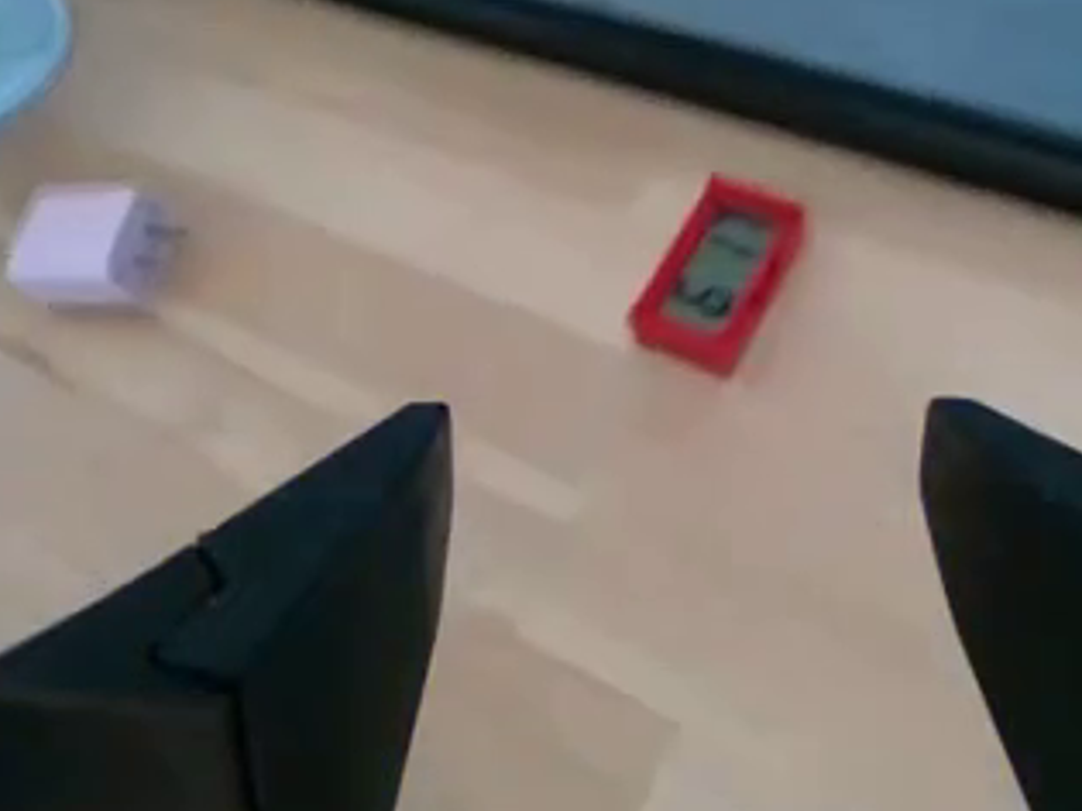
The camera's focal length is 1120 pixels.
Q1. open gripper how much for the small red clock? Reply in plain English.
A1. Approximately 3.6cm.

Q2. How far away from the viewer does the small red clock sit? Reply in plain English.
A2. Close to 35.2cm.

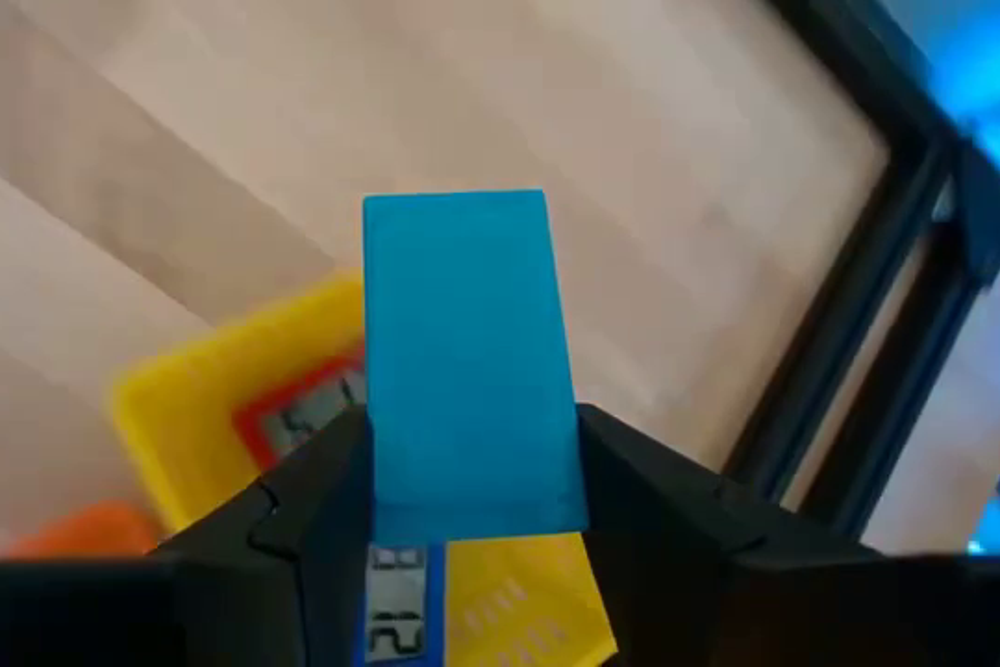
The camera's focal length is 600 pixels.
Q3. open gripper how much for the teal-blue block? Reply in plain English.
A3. Approximately 3.3cm.

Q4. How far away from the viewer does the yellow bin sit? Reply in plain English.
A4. Close to 22.4cm.

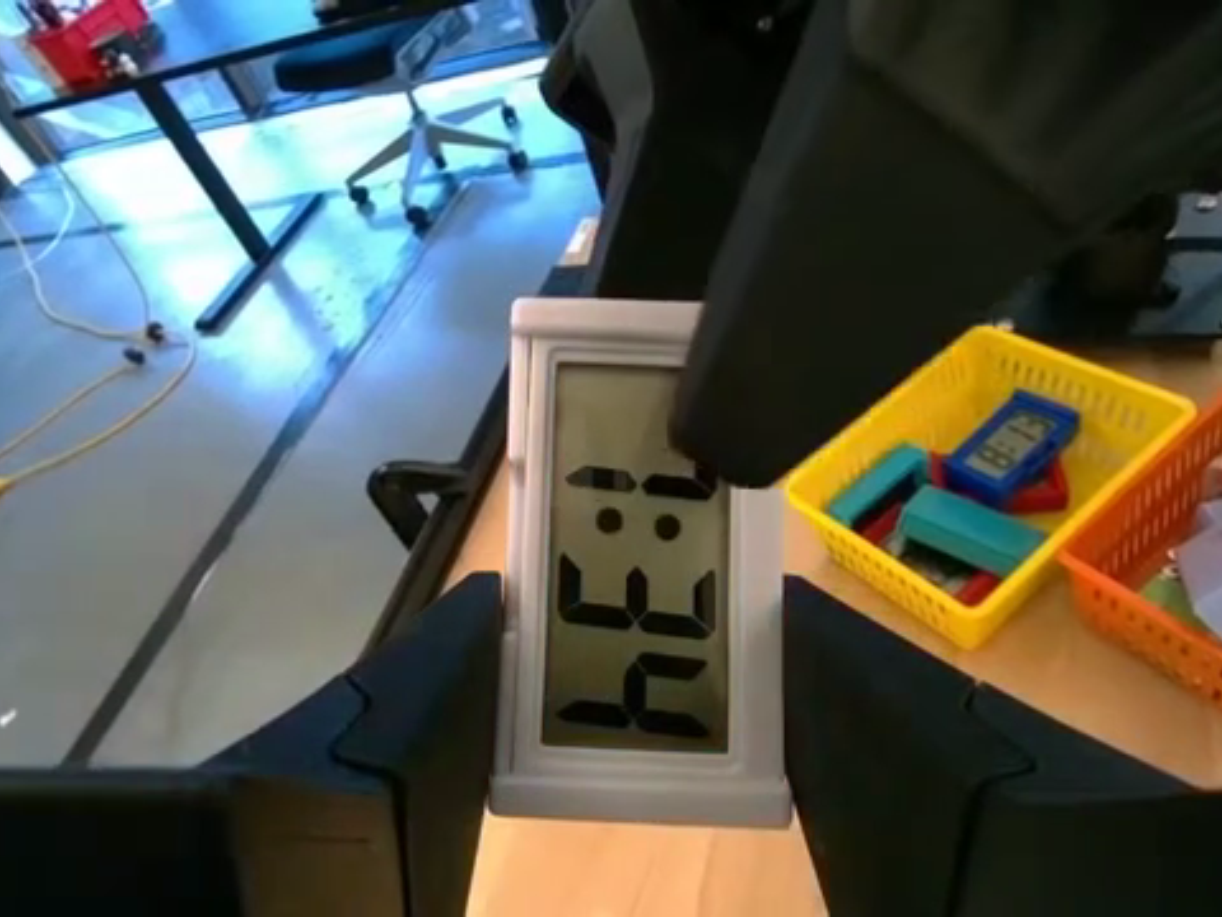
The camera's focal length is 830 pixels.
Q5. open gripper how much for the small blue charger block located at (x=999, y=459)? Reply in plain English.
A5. Approximately 3.8cm.

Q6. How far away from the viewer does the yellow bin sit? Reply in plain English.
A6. Close to 44.3cm.

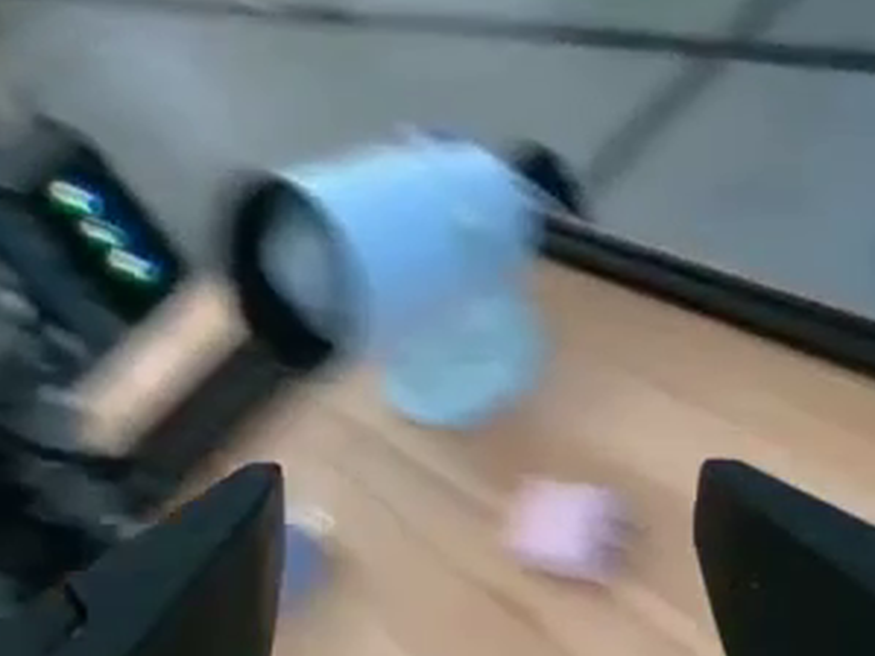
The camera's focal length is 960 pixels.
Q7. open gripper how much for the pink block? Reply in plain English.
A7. Approximately 5.4cm.

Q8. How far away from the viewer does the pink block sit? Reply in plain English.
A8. Close to 44.7cm.

